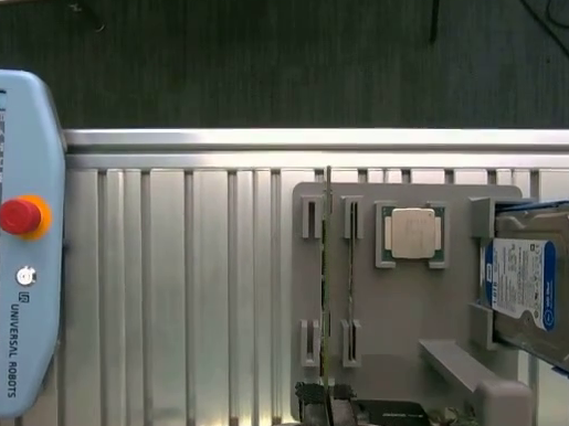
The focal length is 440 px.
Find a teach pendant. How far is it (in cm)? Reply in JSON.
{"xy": [1, 232], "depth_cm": 36.4}
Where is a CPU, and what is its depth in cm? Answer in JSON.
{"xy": [412, 234], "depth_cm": 37.8}
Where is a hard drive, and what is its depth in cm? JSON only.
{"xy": [535, 286], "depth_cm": 29.8}
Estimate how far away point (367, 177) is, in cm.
40.0
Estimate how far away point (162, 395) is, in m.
0.397
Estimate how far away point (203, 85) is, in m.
1.226
